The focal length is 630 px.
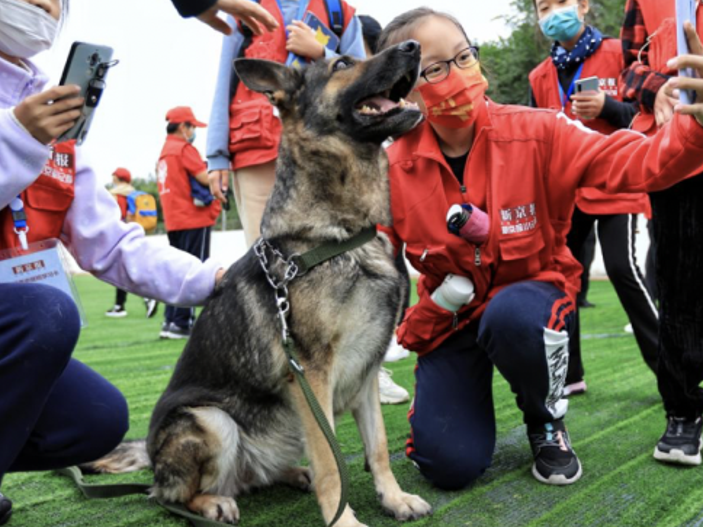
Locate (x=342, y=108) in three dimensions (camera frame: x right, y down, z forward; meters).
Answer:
(-0.03, -0.59, 2.37)

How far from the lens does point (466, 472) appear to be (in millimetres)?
2425

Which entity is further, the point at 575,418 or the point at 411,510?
the point at 575,418

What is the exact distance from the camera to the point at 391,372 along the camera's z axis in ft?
15.6

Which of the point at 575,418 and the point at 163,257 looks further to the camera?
the point at 575,418

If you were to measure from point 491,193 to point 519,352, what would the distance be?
2.08ft

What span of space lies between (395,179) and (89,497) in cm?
175

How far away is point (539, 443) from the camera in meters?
2.55

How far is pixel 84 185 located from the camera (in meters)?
2.39

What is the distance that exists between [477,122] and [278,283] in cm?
108

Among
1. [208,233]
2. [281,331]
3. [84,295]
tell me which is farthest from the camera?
[84,295]

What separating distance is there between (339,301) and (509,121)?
3.55 feet

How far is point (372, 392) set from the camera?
2.40 meters

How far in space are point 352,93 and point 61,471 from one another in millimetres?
2020

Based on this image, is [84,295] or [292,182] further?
[84,295]

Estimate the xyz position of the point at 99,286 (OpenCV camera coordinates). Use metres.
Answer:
(-7.62, 0.69, 19.80)

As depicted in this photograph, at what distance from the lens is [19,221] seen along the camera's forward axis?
81.8 inches

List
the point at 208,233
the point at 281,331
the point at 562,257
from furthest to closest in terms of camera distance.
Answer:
the point at 208,233 > the point at 562,257 > the point at 281,331

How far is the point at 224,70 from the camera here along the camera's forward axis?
3626 millimetres

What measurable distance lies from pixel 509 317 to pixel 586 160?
68 cm

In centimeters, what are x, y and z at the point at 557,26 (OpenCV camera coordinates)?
(131, -151, 392)

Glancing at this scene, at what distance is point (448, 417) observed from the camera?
260cm

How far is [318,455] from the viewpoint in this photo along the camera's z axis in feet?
7.02
